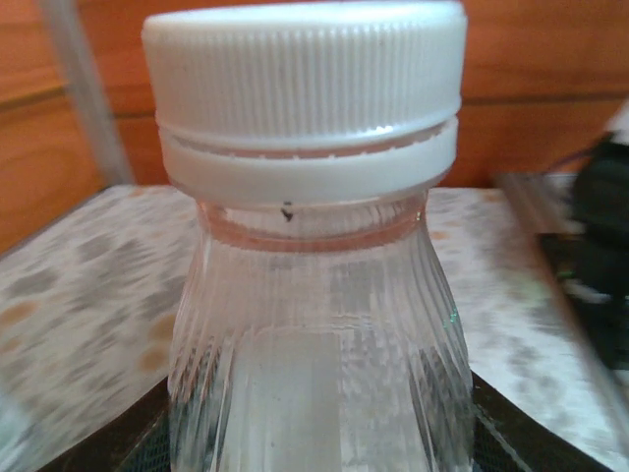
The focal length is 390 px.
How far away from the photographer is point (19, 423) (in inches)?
11.18

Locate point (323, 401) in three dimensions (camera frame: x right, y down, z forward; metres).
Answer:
(0.001, 0.027, 0.062)

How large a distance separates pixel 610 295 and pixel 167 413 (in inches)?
16.34

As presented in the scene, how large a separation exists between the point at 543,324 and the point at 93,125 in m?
0.793

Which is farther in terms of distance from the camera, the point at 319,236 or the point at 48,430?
the point at 48,430

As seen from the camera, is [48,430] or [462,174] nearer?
[48,430]

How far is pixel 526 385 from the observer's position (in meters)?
0.306

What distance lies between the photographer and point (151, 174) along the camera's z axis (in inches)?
30.84

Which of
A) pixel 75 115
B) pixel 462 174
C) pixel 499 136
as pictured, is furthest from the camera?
pixel 75 115

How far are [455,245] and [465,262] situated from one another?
0.122 ft

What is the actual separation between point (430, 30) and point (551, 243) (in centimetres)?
48.2

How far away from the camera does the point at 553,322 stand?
361 mm

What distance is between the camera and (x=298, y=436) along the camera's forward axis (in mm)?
62

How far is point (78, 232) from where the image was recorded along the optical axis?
1.953ft

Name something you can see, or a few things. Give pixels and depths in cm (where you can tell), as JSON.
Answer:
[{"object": "white cap", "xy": [305, 74], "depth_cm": 5.2}, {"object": "short clear bottle", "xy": [314, 333]}]

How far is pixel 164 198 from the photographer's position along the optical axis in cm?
68.0

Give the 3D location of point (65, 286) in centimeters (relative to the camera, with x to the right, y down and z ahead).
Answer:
(-31.1, 6.4, 47.4)

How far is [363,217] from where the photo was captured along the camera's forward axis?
0.063 meters
